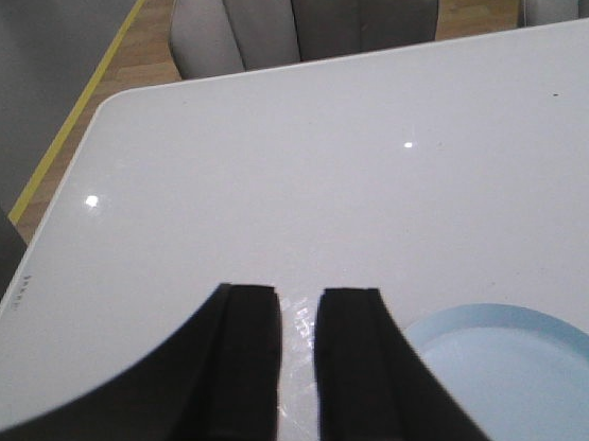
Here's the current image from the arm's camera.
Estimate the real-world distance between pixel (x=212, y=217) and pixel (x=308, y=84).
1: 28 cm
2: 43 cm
1
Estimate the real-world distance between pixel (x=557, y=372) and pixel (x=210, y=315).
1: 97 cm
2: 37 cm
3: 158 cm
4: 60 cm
2
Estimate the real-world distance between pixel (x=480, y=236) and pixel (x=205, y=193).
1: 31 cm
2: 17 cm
1
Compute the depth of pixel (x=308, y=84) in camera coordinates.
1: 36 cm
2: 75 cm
2
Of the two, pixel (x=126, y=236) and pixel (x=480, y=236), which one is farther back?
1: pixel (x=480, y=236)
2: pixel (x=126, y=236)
2
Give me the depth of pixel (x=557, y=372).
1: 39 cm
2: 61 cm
1
